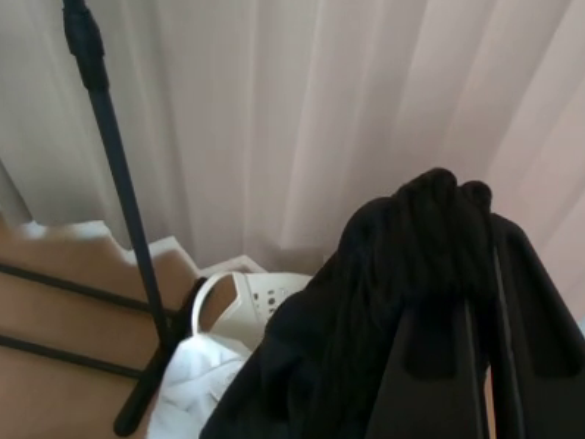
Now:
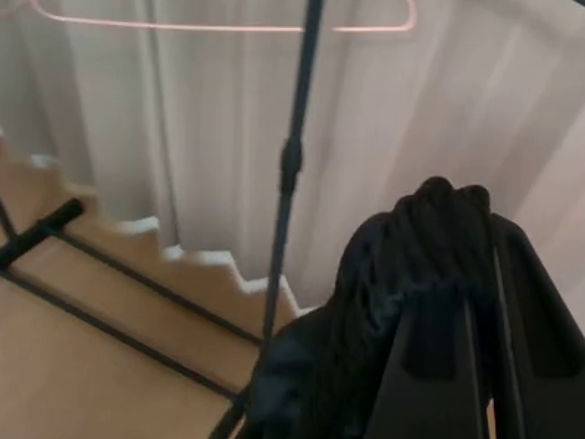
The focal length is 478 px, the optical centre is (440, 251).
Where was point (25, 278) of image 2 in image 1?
out of view
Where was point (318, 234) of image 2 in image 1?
[190, 168]
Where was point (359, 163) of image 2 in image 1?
[207, 64]
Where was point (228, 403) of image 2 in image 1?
[132, 382]
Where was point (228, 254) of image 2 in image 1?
[102, 224]
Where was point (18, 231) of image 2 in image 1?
out of view
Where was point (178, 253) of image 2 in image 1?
[39, 230]
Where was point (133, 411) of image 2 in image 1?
[11, 416]
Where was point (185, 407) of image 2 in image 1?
[79, 397]
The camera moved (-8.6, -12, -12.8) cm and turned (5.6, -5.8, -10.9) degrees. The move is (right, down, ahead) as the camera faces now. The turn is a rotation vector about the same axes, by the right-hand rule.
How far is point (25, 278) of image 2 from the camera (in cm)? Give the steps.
Same point in image 1: out of view, so can't triangulate
Estimated depth ~ 122.4 cm
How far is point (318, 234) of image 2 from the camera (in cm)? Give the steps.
Same point in image 1: (190, 168)
Lens distortion: small
Corrected for the turn = (190, 168) rotated by (-5.6, 5.8, 10.9) degrees = (266, 179)
Shift in y = 179 - 234 = -55 px
Pixels from centre = 179 - 251 = -72 px
Depth = (focal length * move down - pixels from centre * move ahead) / shift = (478 * (-12) - (-72) * (-12.8)) / (-55) = (-5736 - 921.6) / (-55) = -6657.6 / (-55) = 121.0 cm
